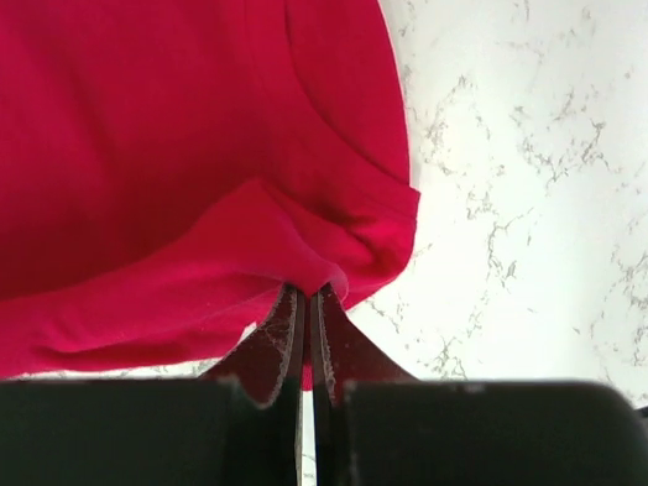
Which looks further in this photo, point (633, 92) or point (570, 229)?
point (570, 229)

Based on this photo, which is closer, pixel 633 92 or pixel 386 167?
pixel 386 167

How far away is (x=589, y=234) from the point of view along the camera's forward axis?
0.313 m

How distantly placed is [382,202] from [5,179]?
0.180 meters

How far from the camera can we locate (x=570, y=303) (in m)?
0.336

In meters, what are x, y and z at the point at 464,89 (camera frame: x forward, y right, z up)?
(0.253, 0.074, 0.081)

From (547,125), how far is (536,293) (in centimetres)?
11.4

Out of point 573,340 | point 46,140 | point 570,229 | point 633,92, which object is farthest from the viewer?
point 573,340

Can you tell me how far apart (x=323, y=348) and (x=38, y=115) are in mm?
188

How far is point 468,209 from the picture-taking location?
28.5cm

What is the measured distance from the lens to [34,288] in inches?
9.44

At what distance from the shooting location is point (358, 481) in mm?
31

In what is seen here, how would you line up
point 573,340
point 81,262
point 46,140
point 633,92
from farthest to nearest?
point 573,340 → point 633,92 → point 81,262 → point 46,140

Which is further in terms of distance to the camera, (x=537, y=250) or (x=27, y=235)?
(x=537, y=250)

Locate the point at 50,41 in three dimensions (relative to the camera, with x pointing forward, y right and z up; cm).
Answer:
(19.8, -11.6, 8.6)

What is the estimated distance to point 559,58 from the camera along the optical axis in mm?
257

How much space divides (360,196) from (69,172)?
0.140 meters

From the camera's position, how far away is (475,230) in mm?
293

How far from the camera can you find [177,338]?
243mm

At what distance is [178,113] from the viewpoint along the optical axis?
8.78 inches

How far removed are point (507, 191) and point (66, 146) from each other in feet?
0.779

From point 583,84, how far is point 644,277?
0.516 ft

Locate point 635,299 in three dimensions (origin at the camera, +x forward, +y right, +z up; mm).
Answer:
(348, 222, -40)
